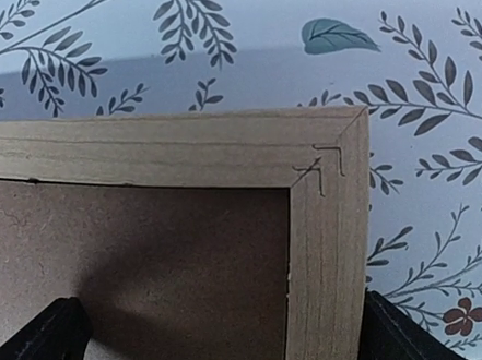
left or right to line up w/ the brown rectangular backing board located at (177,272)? Left
